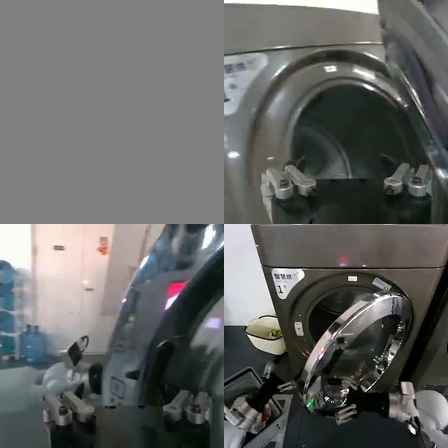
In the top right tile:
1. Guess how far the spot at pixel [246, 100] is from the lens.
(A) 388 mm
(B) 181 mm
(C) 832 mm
A
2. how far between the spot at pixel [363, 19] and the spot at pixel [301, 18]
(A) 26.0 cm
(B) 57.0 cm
A
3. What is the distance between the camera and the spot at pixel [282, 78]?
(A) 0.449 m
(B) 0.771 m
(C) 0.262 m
A
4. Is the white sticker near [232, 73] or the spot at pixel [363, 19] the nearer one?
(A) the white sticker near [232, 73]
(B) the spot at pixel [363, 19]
A
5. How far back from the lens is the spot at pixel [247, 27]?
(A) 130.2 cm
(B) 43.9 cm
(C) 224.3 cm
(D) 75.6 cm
B
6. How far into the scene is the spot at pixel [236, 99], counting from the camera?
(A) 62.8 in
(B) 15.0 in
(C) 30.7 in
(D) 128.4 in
B
